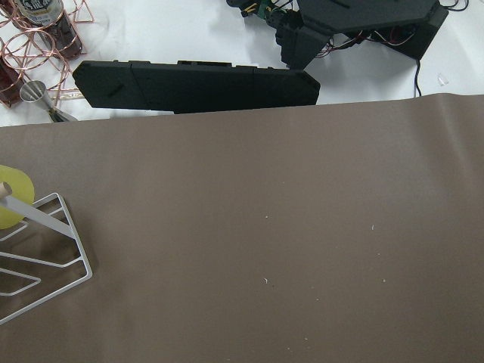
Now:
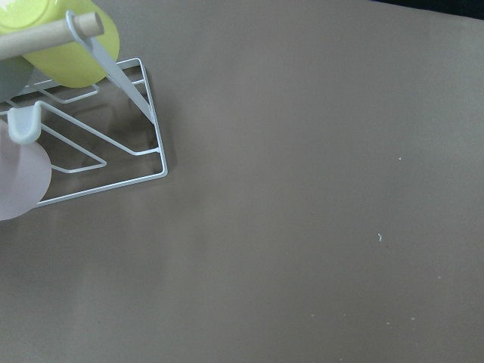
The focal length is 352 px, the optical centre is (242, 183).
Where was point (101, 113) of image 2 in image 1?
[32, 241]
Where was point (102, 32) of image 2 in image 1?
[10, 193]
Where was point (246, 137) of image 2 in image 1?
[150, 230]
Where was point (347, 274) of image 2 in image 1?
[248, 316]
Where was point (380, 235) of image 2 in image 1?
[265, 279]
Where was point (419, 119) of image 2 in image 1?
[273, 185]
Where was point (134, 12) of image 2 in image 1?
[49, 159]
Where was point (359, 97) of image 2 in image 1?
[227, 181]
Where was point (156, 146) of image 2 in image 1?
[79, 255]
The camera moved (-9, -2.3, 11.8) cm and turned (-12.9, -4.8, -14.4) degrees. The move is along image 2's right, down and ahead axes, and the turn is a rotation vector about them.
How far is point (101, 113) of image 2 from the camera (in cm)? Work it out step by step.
Match in image 1: (32, 241)
Lens distortion: small
With the camera's turn undone = (32, 241) rotated by (12.9, 4.8, 14.4) degrees = (71, 113)
Parallax in x = 71 − 101 = -30 px
Pixels from centre = 71 − 242 = -171 px
Depth = (focal length × move right − pixels from centre × move ahead) / parallax = (352 × (-9) − (-171) × 11.8) / (-30) = (-3168 − (-2017.8)) / (-30) = -1150.2 / (-30) = 38.3 cm
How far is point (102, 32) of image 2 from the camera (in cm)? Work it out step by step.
Match in image 1: (10, 193)
Lens distortion: small
With the camera's turn undone = (10, 193) rotated by (12.9, 4.8, 14.4) degrees = (57, 61)
Parallax in x = 57 − 102 = -45 px
Pixels from centre = 57 − 242 = -185 px
Depth = (focal length × move right − pixels from centre × move ahead) / parallax = (352 × (-9) − (-185) × 11.8) / (-45) = (-3168 − (-2183)) / (-45) = -985 / (-45) = 21.9 cm
